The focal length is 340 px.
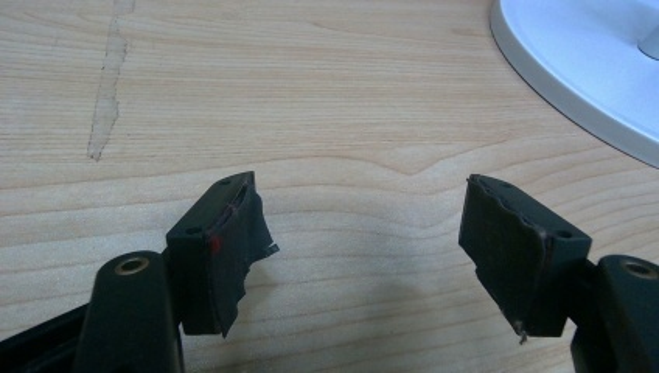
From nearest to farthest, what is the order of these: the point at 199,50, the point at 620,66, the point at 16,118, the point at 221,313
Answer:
the point at 221,313, the point at 16,118, the point at 199,50, the point at 620,66

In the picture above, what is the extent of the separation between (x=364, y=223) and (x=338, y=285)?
0.087 feet

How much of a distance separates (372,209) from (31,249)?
0.375ft

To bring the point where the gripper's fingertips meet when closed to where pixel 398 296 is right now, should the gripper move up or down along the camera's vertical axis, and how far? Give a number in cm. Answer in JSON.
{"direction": "down", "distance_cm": 3.5}

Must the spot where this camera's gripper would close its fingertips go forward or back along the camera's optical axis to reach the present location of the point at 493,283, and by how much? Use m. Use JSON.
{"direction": "back", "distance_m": 0.028}

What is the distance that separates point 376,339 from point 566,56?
0.199 meters

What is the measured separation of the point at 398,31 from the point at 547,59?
0.285 feet

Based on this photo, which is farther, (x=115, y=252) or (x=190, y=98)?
(x=190, y=98)

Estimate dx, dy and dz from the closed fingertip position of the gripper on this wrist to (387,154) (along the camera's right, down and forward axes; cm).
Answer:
(1.6, -1.6, 3.8)

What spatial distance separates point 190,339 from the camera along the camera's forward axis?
0.094 metres

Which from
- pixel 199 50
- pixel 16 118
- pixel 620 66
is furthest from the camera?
pixel 620 66

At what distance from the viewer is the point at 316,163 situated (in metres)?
0.141

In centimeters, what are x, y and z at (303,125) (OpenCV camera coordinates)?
(-1.2, -2.8, 15.2)

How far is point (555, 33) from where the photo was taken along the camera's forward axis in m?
0.211

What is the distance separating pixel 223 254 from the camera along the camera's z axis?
0.234 ft

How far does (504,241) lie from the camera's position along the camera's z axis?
79mm

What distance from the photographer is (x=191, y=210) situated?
0.076 meters

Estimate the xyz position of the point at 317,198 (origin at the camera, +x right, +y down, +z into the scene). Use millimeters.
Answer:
(-5, 4, 132)

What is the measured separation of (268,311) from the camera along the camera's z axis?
106mm

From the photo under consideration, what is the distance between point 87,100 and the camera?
0.461 ft

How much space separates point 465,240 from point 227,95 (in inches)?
4.65

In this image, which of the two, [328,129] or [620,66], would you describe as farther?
[620,66]

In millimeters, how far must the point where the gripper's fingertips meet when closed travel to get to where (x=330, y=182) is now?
27

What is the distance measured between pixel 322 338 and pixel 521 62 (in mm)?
190

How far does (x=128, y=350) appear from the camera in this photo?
0.048 metres

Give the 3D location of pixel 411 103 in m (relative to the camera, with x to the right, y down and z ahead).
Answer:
(0.041, -0.042, 0.171)

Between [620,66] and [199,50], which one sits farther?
[620,66]
